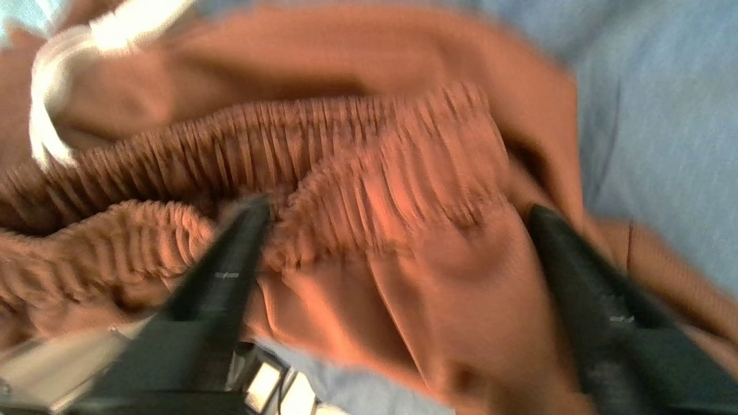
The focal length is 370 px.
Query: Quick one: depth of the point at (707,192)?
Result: I'd say 14.7 centimeters.
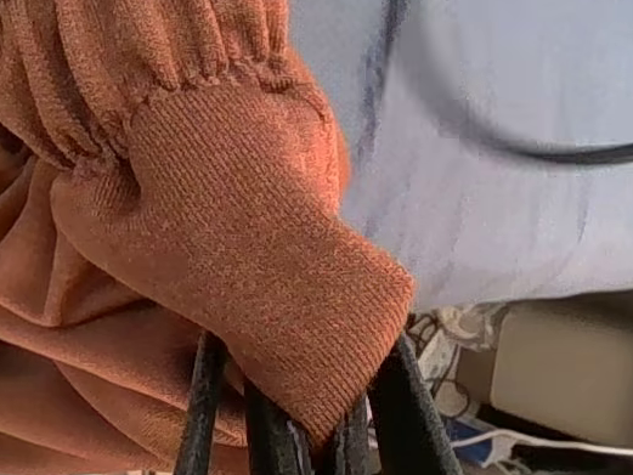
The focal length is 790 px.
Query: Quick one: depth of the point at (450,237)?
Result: I'd say 68.2 centimeters.
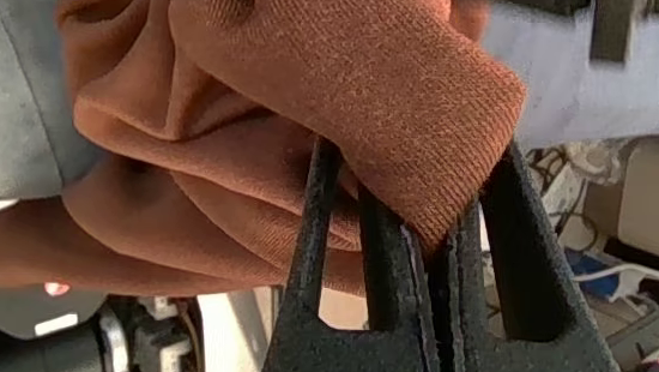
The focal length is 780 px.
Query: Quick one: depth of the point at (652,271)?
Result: I'd say 150.2 centimeters.
